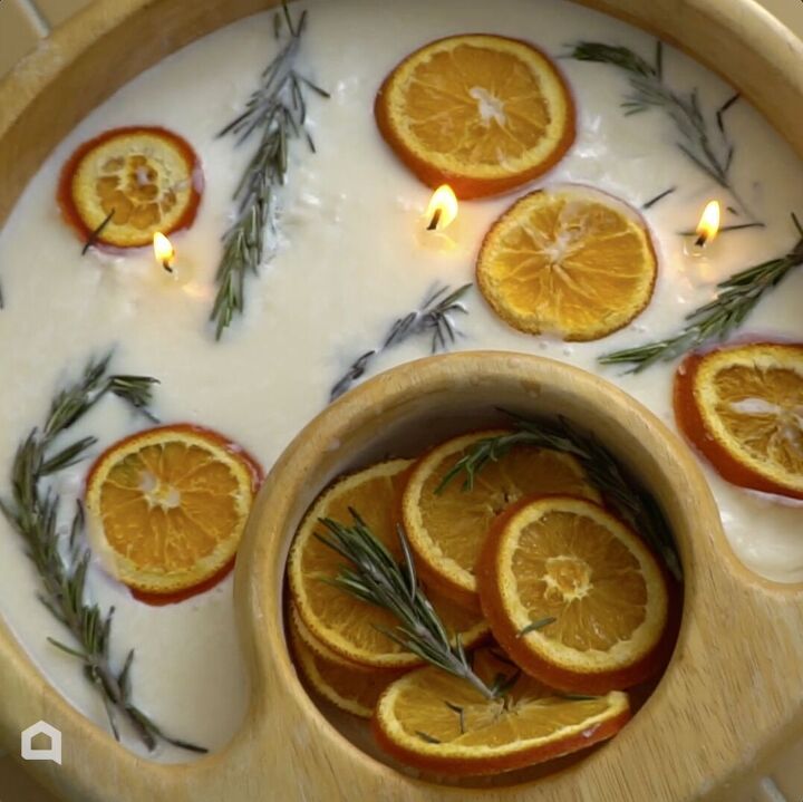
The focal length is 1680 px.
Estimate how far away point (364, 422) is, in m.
0.520
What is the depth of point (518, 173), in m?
0.571
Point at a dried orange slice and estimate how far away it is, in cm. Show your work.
Location: (489, 725)
Edges: (373, 723), (627, 721)
Apparent size = √((627 - 373)² + (723 - 721)²) = 254 px
Actual size ≈ 7.4 cm
Depth = focal length · actual size / apparent size = 1680 · 7.4 / 254 = 48.9 cm
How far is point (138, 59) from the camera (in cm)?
59.0
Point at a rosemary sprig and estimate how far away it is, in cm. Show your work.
Location: (596, 473)
Edges: (484, 437), (669, 529)
Apparent size = √((669 - 484)² + (529 - 437)²) = 207 px
Actual size ≈ 6.5 cm
Depth = focal length · actual size / apparent size = 1680 · 6.5 / 207 = 52.8 cm
